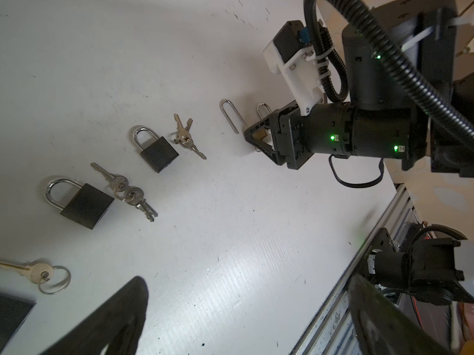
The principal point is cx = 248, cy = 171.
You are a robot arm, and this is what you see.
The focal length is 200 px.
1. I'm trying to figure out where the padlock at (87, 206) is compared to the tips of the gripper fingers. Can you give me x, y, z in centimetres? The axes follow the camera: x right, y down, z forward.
(-15.0, -2.2, 9.4)
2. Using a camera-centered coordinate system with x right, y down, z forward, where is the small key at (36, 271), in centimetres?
(-17.8, 7.6, 16.9)
